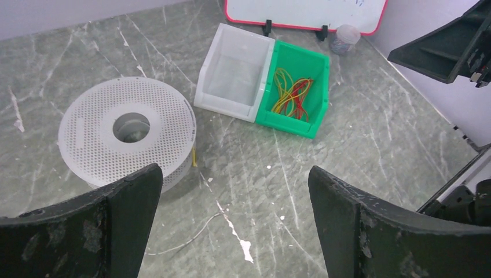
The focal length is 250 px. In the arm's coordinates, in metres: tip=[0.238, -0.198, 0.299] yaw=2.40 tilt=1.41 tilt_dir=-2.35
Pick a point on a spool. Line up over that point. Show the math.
Spool: pixel (124, 130)
Where the gripper would land: (204, 239)
Offset right in the picture: about -0.147 m
Offset up in the picture: about 0.158 m
Picture right, in the arm's axes = (cos(yaw), sin(yaw)) = (cos(2.40), sin(2.40)) = (-0.737, 0.675)
Picture up, in the arm's axes = (-sin(yaw), cos(yaw)) = (-0.675, -0.737)
Move = offset right * picture right + offset up * picture up = -0.147 * (-0.737, 0.675) + 0.158 * (-0.675, -0.737) = (0.002, -0.216) m
Goal = tip + move = (0.238, -0.198) + (0.002, -0.216) = (0.240, -0.414) m
Distance to move = sqrt(0.002^2 + (-0.216)^2) = 0.216 m
Lined up before moving (within 0.02 m)? 0.216 >= 0.02, so no
